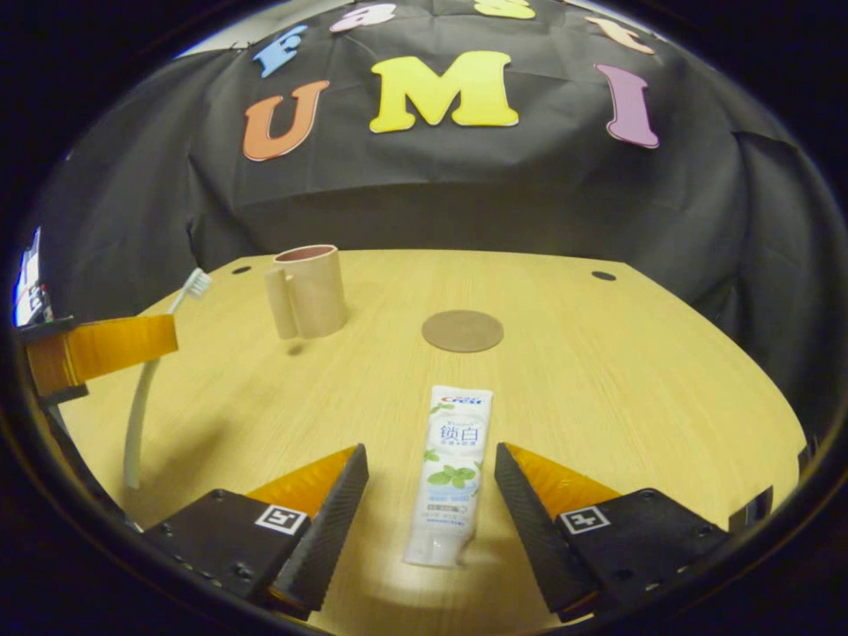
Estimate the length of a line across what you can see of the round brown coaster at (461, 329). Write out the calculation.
Actual size ≈ 9.4 cm
Opposite edges: (421, 331), (503, 331)
Apparent size = 503 - 421 = 82 px
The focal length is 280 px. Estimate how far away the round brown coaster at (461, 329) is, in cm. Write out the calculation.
Depth = focal length × actual size / apparent size = 280 × 9.4 / 82 = 32.1 cm
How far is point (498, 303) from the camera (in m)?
0.388
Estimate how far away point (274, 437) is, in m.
0.178
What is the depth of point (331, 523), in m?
0.076
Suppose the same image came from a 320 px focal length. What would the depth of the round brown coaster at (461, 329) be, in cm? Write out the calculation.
Depth = focal length × actual size / apparent size = 320 × 9.4 / 82 = 36.7 cm
